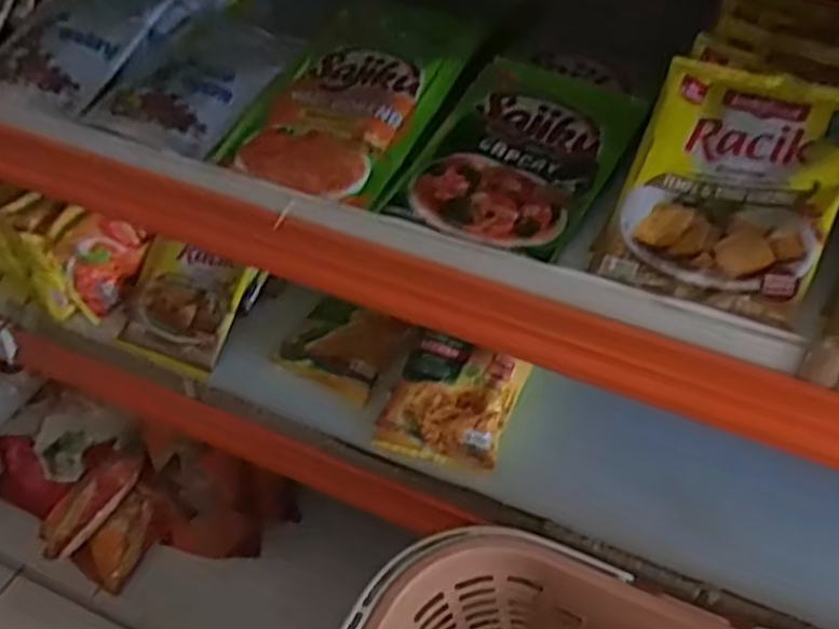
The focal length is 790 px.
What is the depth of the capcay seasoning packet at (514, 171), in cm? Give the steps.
Edges: (380, 212), (648, 103)
Actual size ≈ 15.9 cm
Apparent size = sqrt((648 - 380)^2 + (212 - 103)^2) = 289 px
Distance from the camera = focal length * actual size / apparent size = 790 * 15.9 / 289 = 43.5 cm
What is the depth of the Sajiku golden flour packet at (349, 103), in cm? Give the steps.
Edges: (218, 163), (482, 29)
Actual size ≈ 17.4 cm
Apparent size = sqrt((482 - 218)^2 + (163 - 29)^2) = 296 px
Distance from the camera = focal length * actual size / apparent size = 790 * 17.4 / 296 = 46.4 cm
